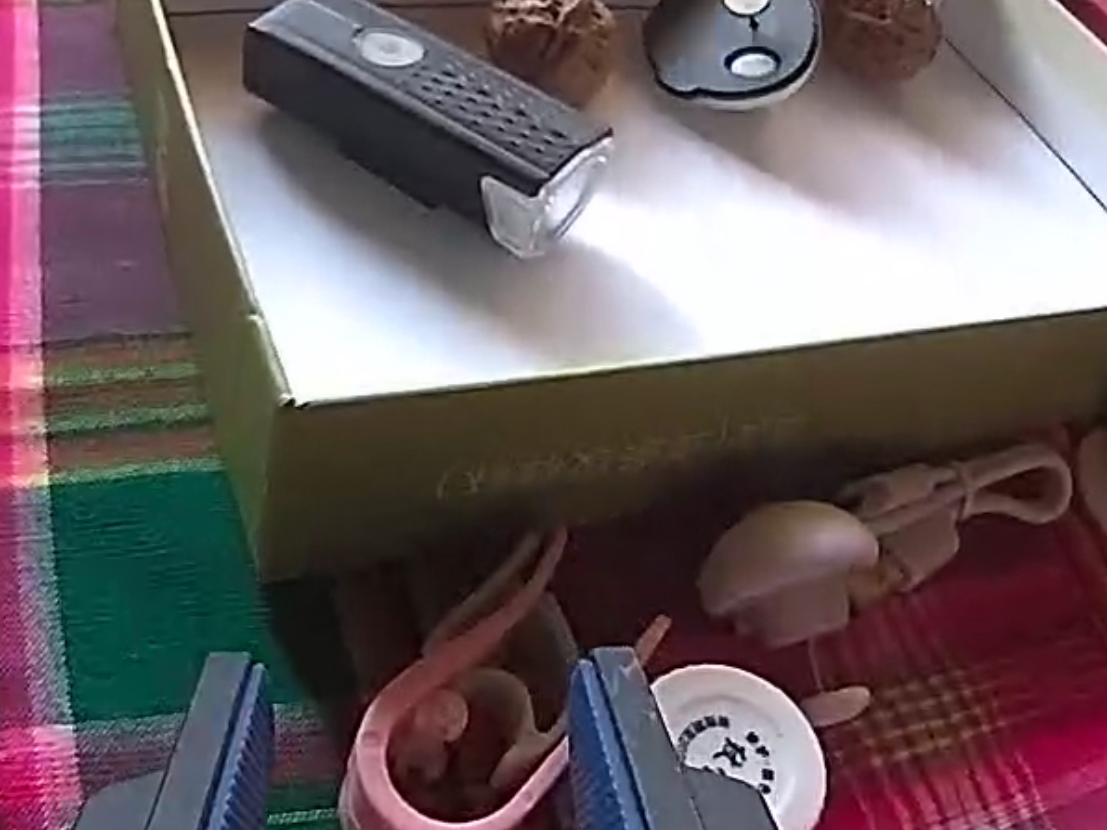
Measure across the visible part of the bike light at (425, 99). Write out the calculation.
True size ≈ 2.8 cm
Endpoints: (381, 178), (455, 47)
Size in pixels = √((455 − 381)² + (178 − 47)²) = 150 px
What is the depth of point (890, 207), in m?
0.242
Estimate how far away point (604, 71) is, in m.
0.232
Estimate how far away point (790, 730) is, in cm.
13.0
